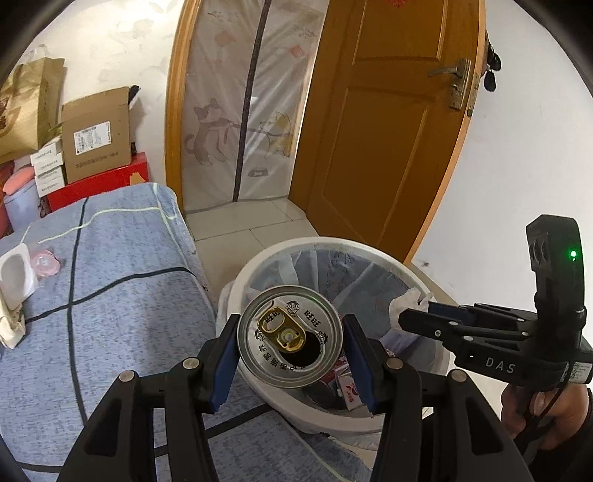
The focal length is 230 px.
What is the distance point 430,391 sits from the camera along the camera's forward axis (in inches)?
2.42

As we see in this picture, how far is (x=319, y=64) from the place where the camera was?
96.9 centimetres

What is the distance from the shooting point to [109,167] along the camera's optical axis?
501mm

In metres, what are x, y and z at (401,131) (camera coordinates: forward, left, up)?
(0.626, -0.365, 0.434)

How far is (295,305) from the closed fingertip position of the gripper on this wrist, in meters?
0.027

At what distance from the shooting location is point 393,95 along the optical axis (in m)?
0.610

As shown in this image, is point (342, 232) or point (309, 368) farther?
point (342, 232)

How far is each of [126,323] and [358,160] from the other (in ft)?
3.174

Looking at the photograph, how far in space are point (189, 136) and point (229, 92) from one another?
317 millimetres

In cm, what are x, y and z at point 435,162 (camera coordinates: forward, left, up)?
(52.8, -41.3, 28.1)

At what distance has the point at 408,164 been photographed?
2.069 feet

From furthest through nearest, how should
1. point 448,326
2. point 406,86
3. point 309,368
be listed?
point 406,86
point 448,326
point 309,368

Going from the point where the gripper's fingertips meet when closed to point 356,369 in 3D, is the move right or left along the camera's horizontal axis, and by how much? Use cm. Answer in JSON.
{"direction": "right", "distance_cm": 2.7}

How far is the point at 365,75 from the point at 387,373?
3.572 feet

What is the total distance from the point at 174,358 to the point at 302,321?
4.54 inches

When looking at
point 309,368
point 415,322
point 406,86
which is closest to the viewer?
point 309,368

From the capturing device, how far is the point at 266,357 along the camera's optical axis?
0.101m

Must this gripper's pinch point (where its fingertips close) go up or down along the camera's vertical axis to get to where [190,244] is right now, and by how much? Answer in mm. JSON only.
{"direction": "up", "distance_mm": 55}

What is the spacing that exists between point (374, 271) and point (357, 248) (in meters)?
0.041

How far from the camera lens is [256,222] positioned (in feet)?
4.286

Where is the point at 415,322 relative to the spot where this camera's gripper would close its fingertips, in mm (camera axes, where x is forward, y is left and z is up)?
(22, -93, -13)

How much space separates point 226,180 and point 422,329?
4.421ft

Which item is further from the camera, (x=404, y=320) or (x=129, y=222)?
(x=129, y=222)

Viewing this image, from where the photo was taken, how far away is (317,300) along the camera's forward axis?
0.352 ft

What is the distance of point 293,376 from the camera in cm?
9.9

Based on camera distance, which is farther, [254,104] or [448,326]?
[254,104]

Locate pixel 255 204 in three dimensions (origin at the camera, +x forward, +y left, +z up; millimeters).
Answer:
(1468, 258, 365)
